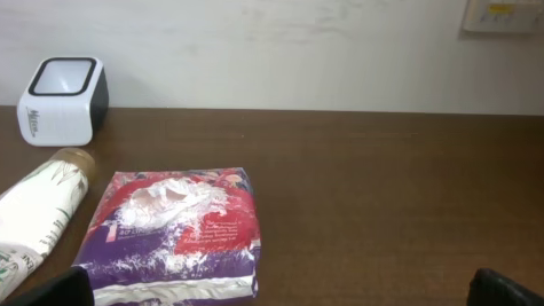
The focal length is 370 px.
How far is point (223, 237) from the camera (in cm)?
27.3
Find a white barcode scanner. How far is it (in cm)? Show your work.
Pixel: (63, 102)
Opposite edges: (20, 102), (108, 102)
Apparent span = 108 - 20 = 88 px
Physical span: about 11.4 cm
Distance = focal length * physical span / apparent span = 370 * 11.4 / 88 = 47.9 cm
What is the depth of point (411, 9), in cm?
56.2
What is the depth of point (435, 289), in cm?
31.2
